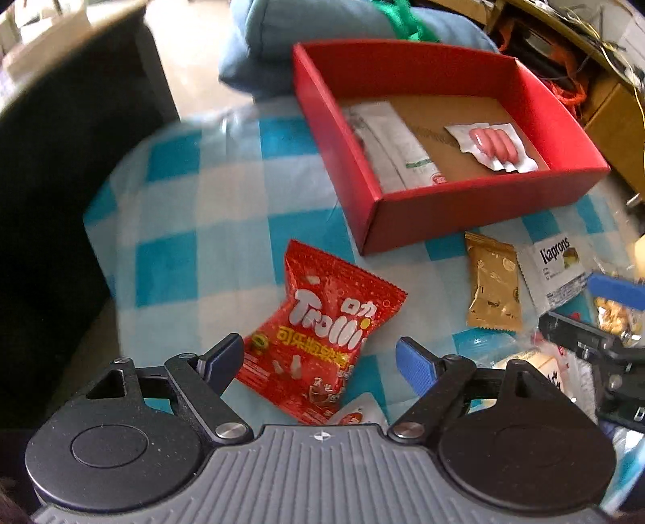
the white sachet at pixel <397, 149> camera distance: 21.9 cm.
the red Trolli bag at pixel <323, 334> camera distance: 17.0 cm.
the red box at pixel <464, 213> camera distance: 19.2 cm.
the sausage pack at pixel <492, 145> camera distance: 24.6 cm.
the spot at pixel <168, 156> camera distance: 23.9 cm.
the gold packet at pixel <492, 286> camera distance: 19.9 cm.
